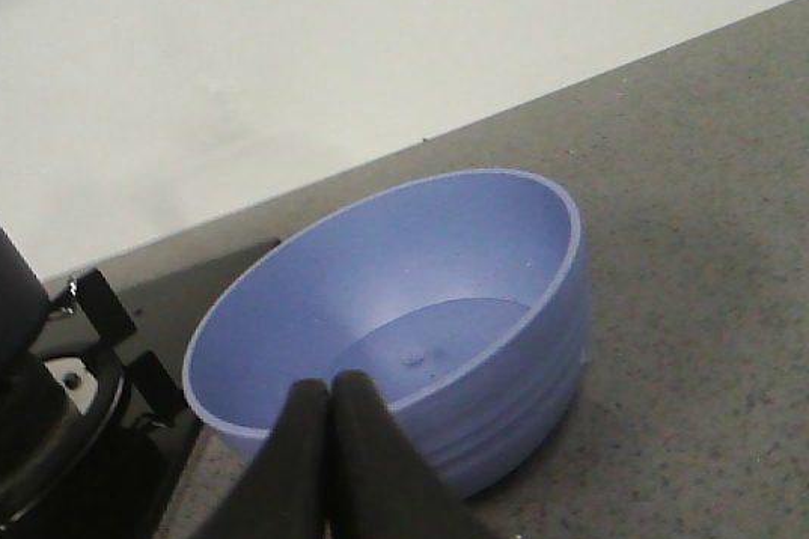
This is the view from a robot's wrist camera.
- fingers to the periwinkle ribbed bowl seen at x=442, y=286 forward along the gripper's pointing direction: 8 in
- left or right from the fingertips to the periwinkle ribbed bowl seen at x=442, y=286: Right
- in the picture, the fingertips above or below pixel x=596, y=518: Above
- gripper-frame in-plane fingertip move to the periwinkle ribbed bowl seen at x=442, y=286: Right 2 in / down 3 in
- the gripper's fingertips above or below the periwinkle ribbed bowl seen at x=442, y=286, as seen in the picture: Below
